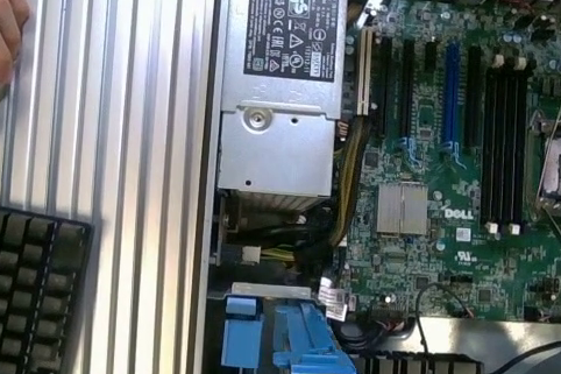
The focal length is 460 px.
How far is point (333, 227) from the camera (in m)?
0.324
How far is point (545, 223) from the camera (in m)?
0.409
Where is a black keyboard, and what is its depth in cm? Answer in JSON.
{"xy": [2, 274], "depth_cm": 36.2}
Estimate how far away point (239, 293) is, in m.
0.253
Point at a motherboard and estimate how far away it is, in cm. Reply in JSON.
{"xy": [506, 175], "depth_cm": 40.4}
